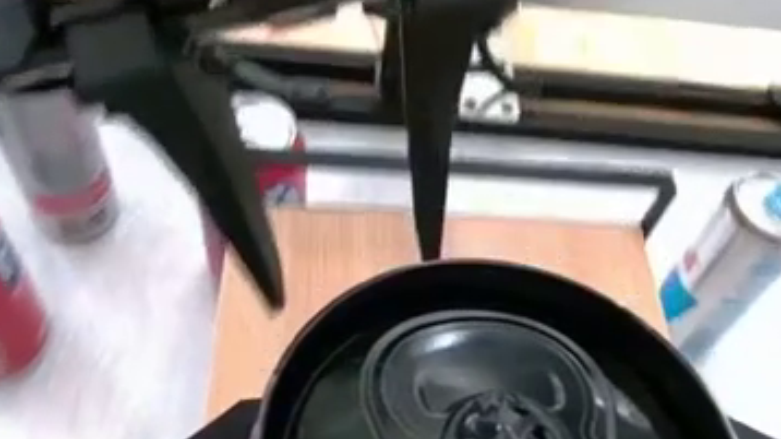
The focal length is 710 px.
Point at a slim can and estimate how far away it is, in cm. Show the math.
Location: (764, 223)
Opposite edges: (703, 230), (765, 289)
Apparent size = √((765 - 703)² + (289 - 230)²) = 86 px
Real size ≈ 4.8 cm
Depth = focal length × real size / apparent size = 710 × 4.8 / 86 = 39.6 cm
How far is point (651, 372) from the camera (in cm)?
9.4
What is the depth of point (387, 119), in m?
0.578
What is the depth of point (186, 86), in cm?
18.4
